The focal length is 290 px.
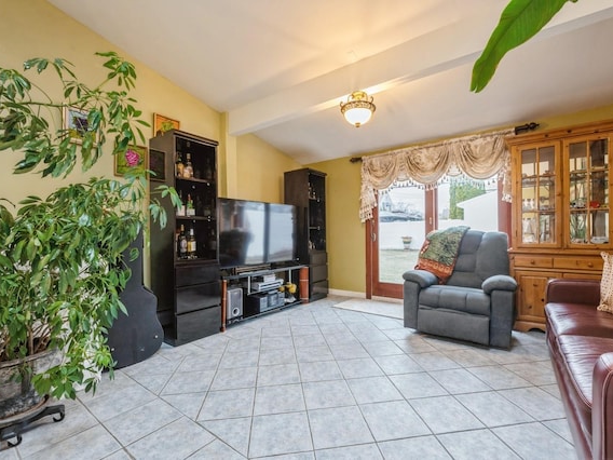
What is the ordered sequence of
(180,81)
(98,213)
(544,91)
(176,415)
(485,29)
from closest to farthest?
1. (98,213)
2. (176,415)
3. (485,29)
4. (544,91)
5. (180,81)

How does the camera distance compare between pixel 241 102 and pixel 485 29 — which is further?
pixel 241 102

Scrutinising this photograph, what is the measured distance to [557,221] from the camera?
2.73 meters

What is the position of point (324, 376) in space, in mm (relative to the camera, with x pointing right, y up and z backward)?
(132, -1054, -2124)

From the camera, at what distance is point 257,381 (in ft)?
6.81

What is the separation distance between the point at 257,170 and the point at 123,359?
2782 mm

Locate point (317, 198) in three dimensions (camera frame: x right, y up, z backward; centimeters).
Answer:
(19, 50, -461)

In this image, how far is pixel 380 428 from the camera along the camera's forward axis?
1.55m

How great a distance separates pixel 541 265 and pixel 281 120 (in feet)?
10.1

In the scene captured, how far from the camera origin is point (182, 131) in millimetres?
3189

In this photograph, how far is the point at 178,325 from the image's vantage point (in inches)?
111

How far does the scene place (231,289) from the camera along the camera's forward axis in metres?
3.34

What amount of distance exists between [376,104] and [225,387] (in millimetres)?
3102

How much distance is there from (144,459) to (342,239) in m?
3.66

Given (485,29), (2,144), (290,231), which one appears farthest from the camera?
(290,231)

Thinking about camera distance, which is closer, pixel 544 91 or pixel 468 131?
pixel 544 91

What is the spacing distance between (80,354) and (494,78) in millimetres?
3721

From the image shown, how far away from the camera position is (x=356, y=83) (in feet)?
8.85

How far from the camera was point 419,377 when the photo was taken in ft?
6.74

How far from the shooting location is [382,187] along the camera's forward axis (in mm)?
4176

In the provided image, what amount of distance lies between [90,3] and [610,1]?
367 cm

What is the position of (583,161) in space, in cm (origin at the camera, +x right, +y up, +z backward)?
(258, 64, -265)

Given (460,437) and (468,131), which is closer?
(460,437)
